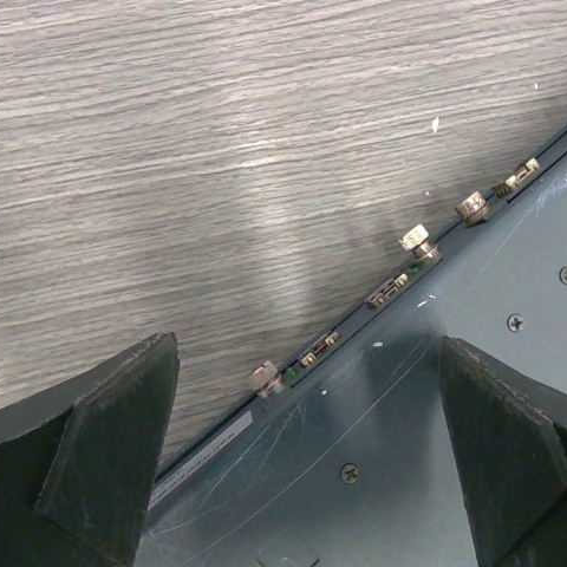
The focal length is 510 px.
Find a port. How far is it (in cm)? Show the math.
Pixel: (331, 337)
Opposite edges: (301, 365), (336, 331)
Size in the image = √((336 - 301)² + (365 - 331)²) = 49 px
Physical size ≈ 1.6 cm
Depth = focal length · physical size / size in the image = 510 · 1.6 / 49 = 16.7 cm
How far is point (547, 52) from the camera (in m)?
0.212
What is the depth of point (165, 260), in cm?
18.4
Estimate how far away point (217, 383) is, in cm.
18.5
